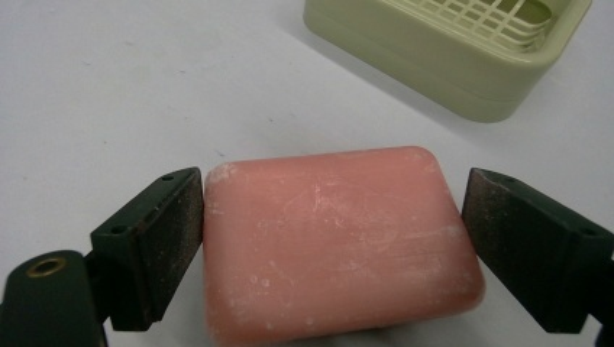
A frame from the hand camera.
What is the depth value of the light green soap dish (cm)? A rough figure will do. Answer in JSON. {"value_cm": 13}
